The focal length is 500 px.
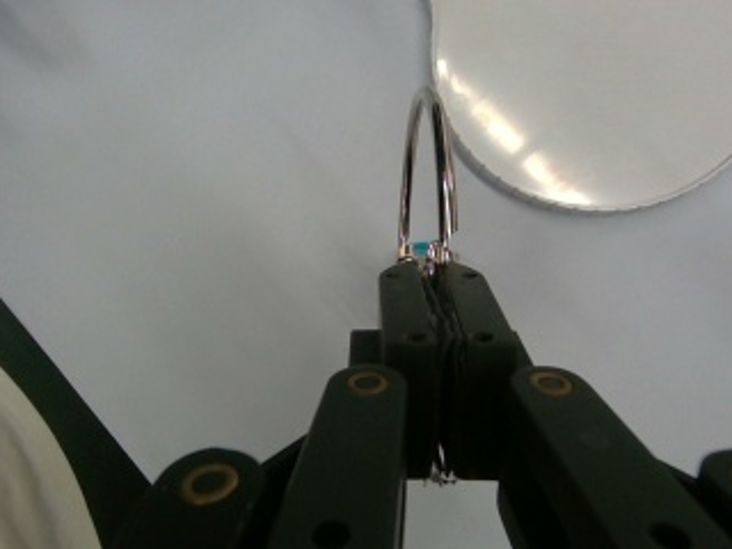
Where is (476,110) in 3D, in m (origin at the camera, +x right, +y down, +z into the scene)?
(0.057, -0.084, 0.252)

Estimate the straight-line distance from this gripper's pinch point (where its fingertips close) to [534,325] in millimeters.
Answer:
165

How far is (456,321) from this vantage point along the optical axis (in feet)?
0.299

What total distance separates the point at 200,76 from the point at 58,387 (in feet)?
0.825

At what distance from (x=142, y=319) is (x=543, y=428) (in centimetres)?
28.1

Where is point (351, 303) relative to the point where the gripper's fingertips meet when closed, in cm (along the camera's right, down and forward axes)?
(-2.1, 0.9, 16.3)

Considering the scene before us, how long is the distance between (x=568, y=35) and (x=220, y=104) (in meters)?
0.192

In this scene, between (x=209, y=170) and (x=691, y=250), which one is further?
(x=209, y=170)

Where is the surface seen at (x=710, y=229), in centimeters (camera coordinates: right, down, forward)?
(17.3, -2.2, 24.2)

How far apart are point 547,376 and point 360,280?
201mm

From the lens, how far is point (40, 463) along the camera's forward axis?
380 millimetres

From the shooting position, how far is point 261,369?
11.22 inches

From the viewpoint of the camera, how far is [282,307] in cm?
28.2

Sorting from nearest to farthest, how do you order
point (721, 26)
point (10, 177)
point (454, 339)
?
point (454, 339) < point (721, 26) < point (10, 177)

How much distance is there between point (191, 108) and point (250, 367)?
15.3 centimetres

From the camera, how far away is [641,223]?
247mm

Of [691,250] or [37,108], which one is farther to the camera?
[37,108]

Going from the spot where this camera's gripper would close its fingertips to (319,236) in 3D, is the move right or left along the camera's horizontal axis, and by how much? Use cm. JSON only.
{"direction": "left", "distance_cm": 3.9}

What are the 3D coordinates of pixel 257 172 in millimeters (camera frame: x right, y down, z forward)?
(-61, -58, 284)

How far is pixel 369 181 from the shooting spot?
0.895ft

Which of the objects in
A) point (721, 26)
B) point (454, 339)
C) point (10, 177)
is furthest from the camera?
point (10, 177)

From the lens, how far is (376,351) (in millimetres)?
91

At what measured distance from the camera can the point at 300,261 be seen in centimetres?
28.0

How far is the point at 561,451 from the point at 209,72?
0.959 ft

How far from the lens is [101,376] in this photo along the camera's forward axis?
0.994 ft

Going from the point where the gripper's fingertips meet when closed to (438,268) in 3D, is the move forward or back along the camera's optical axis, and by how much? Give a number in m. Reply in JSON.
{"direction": "forward", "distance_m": 0.022}

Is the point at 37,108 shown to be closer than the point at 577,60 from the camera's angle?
No
